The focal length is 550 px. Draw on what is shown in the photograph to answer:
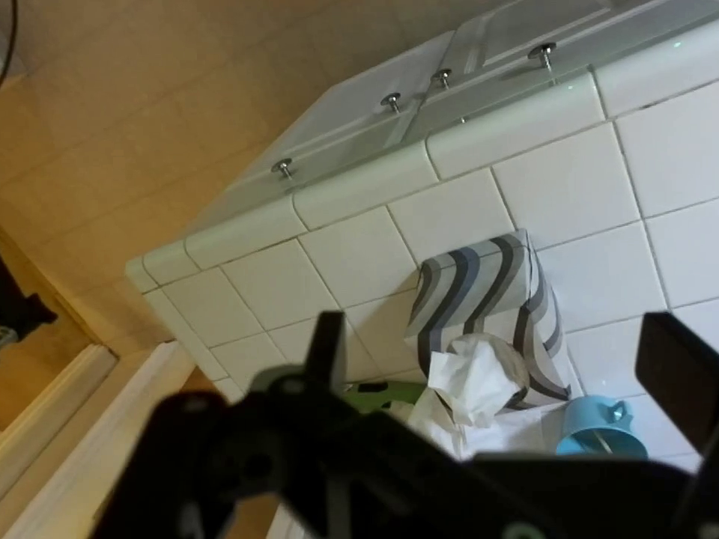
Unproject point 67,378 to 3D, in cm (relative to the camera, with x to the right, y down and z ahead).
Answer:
(-108.9, 40.9, 212.6)

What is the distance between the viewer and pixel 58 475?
1682 mm

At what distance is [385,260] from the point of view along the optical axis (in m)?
0.596

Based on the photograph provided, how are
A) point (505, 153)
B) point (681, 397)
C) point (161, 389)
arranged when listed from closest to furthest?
1. point (681, 397)
2. point (505, 153)
3. point (161, 389)

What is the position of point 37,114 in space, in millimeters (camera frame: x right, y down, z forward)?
(-951, -458, 1685)

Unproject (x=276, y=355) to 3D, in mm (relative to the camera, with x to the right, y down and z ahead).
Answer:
(-106, 112, 719)

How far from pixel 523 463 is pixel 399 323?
54.8 cm

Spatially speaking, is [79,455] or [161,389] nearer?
[79,455]

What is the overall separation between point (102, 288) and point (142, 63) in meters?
0.902

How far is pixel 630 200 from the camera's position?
49.8cm

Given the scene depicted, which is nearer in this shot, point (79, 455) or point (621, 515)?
point (621, 515)

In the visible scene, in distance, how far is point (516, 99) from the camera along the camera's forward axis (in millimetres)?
485

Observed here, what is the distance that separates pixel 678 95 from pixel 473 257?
221 millimetres

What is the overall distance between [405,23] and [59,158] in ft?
3.800

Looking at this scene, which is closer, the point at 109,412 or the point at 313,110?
the point at 313,110

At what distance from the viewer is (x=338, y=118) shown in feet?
2.665

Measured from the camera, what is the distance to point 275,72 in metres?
1.432

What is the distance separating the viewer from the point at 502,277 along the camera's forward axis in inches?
18.82

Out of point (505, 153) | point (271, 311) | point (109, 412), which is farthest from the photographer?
point (109, 412)

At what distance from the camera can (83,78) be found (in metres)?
1.579

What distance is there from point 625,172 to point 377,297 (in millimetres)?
289

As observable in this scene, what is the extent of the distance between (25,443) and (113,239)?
0.731 m

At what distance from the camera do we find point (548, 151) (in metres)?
0.489
